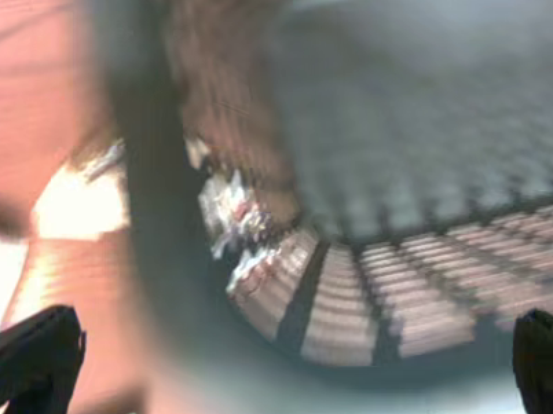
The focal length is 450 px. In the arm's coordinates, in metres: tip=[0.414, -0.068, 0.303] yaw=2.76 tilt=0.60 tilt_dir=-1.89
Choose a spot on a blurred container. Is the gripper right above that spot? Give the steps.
Blurred container: pixel (500, 105)
Where the gripper would land: (308, 263)
Gap right in the picture: about 0.159 m
Gap up in the picture: about 0.132 m
Picture right, in the arm's axes = (cos(yaw), sin(yaw)) = (cos(2.76), sin(2.76)) = (-0.928, 0.372)
Picture up, in the arm's axes = (-sin(yaw), cos(yaw)) = (-0.372, -0.928)
Move = gap right * picture right + gap up * picture up = 0.159 * (-0.928, 0.372) + 0.132 * (-0.372, -0.928) = (-0.197, -0.063) m
Goal = tip + move = (0.414, -0.068) + (-0.197, -0.063) = (0.217, -0.131) m
Distance to move = sqrt((-0.197)^2 + (-0.063)^2) = 0.207 m
Lined up (within 0.02 m)? 0.207 >= 0.02, so no
